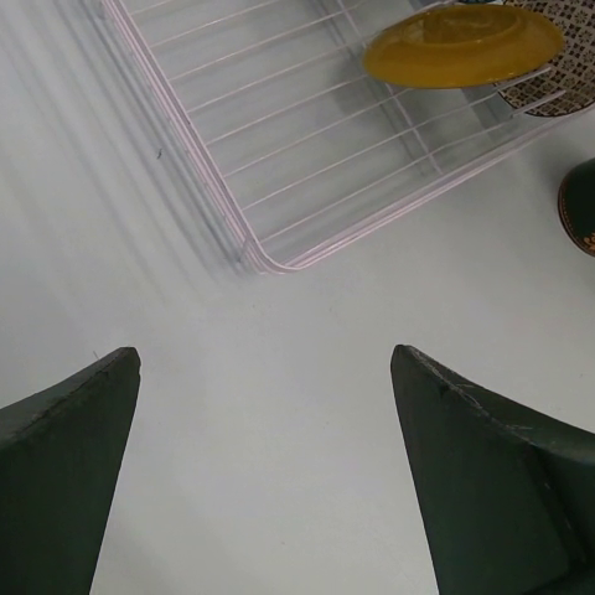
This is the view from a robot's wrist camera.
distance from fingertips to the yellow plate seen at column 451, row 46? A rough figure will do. roughly 298 mm
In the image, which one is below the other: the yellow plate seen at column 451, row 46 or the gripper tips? the gripper tips
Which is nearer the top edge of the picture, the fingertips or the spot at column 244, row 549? the fingertips
